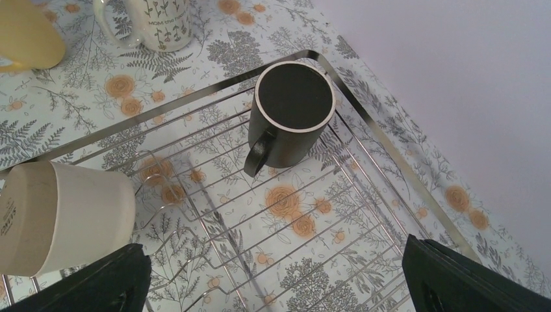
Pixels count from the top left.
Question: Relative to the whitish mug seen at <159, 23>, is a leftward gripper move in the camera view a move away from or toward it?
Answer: Toward

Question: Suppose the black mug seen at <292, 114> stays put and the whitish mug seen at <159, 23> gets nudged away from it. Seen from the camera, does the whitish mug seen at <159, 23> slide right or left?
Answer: Left

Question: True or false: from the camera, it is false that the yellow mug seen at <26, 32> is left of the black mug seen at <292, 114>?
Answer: False

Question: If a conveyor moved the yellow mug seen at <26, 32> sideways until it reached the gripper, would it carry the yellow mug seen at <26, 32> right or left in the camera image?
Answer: Right

